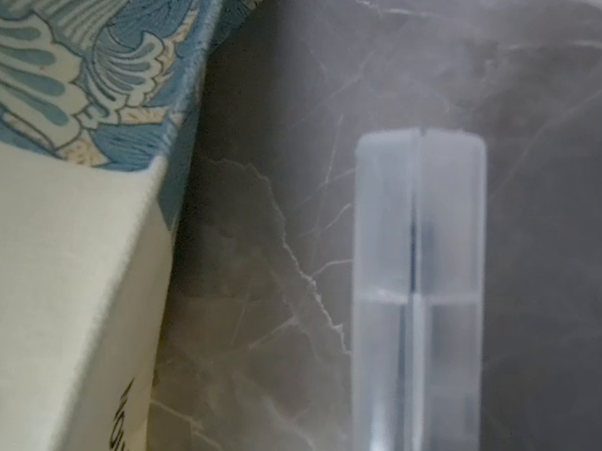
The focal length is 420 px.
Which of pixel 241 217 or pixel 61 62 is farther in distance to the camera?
pixel 241 217

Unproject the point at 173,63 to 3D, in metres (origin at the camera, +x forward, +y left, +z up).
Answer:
(0.129, 0.032, 0.041)

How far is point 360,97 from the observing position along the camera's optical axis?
137 millimetres

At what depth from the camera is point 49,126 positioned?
0.114 metres

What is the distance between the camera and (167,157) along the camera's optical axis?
11.7 centimetres

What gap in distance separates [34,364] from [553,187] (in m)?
0.114

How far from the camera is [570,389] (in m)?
0.083

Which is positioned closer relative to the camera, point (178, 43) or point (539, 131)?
point (539, 131)

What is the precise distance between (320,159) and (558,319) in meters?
0.090

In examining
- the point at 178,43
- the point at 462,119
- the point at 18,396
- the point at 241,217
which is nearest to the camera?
the point at 18,396

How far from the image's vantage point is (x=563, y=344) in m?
0.085

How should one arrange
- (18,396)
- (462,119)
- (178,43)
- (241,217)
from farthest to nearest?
(241,217), (178,43), (462,119), (18,396)

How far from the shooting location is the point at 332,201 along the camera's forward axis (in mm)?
141

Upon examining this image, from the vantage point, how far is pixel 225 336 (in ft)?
0.579

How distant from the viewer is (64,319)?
0.312 feet

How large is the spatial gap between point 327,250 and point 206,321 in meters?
0.072

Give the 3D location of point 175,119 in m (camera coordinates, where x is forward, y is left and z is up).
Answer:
(0.122, 0.031, 0.025)

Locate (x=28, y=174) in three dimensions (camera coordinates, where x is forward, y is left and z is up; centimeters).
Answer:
(10.7, 5.6, 0.9)

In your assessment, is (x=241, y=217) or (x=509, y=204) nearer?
(x=509, y=204)

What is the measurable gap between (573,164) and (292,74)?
0.104m

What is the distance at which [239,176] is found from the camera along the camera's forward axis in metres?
0.178

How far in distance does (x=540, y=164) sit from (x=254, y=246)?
0.354ft

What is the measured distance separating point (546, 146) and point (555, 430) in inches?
2.51
